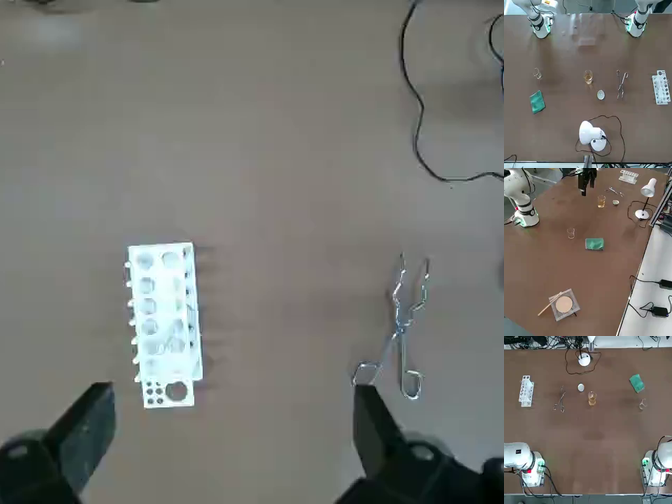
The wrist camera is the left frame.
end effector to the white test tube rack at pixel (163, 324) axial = 383 millimetres
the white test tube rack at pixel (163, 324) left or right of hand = left
